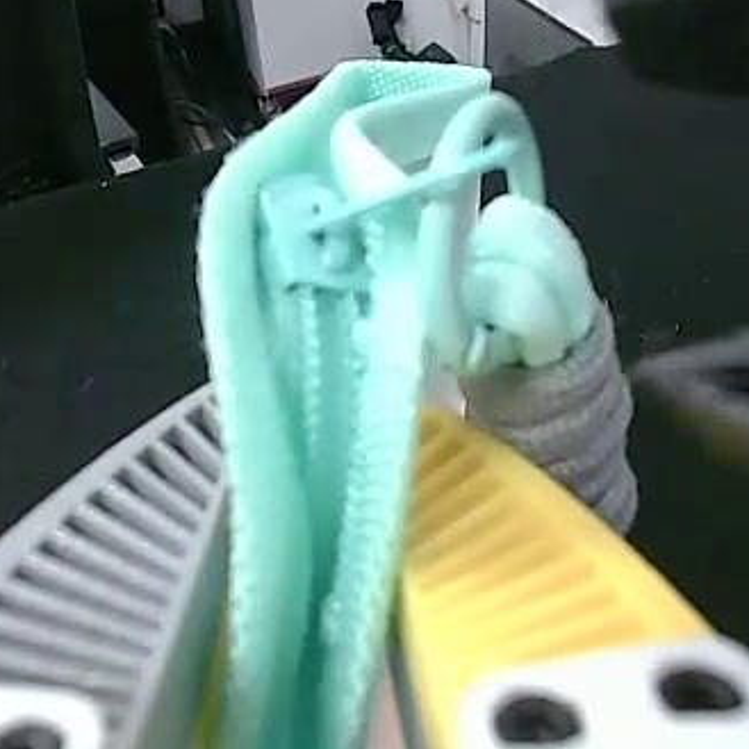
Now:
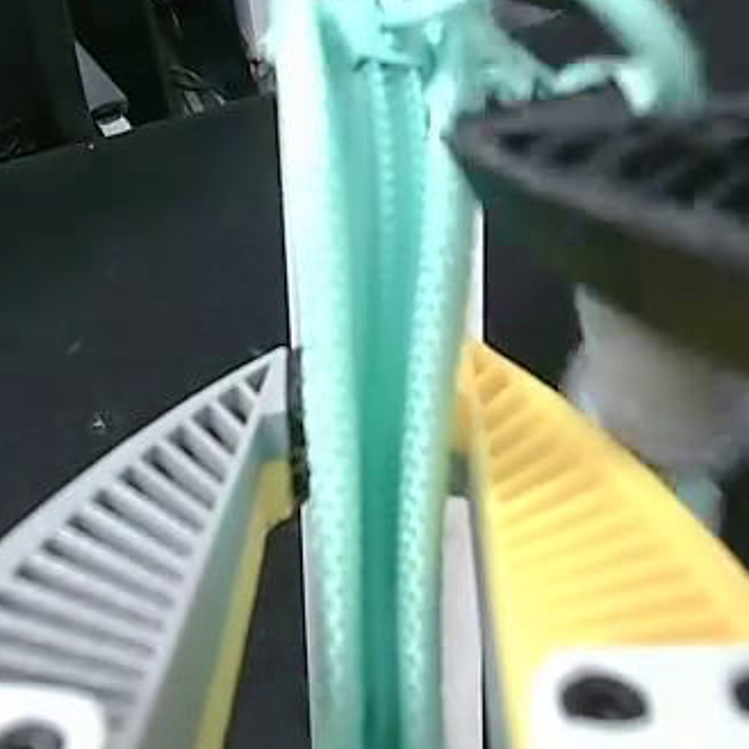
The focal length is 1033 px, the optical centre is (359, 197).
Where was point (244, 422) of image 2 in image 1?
moved
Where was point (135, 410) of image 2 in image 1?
hidden
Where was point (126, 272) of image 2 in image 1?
[132, 308]
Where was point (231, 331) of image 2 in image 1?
hidden
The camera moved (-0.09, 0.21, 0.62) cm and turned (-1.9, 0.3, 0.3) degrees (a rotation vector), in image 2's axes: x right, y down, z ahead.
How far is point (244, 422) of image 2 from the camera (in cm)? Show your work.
Match in image 1: it moved, so can't triangulate
Depth ≈ 11.1 cm
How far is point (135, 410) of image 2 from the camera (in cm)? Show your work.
Match in image 1: hidden, so can't triangulate
Depth ≈ 37.5 cm
